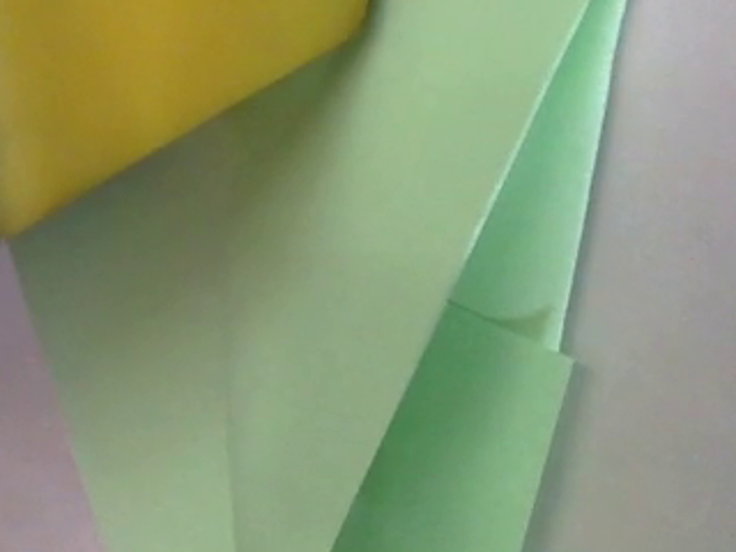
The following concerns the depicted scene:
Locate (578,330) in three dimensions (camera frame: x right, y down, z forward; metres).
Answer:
(0.017, 0.005, 0.079)

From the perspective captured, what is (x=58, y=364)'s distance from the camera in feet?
0.488

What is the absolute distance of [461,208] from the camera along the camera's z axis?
0.083m

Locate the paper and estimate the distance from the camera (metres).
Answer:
[357, 304], 0.093 metres

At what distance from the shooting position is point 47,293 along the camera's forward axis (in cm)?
14.6

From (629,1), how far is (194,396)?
0.076 metres

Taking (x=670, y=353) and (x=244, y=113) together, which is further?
(x=244, y=113)

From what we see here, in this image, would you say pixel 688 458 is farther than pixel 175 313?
No

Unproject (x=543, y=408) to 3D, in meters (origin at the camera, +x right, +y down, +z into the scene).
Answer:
(0.015, 0.012, 0.082)

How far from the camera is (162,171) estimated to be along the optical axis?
0.378 feet

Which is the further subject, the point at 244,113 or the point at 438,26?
the point at 244,113

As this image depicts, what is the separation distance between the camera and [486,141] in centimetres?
8.0

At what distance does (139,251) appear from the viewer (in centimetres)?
12.3

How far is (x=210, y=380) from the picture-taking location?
0.118 metres

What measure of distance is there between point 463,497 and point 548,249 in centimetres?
2.8

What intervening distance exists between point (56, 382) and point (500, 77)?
104 mm

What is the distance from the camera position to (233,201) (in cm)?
10.6

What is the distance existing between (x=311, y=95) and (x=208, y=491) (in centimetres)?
6.1
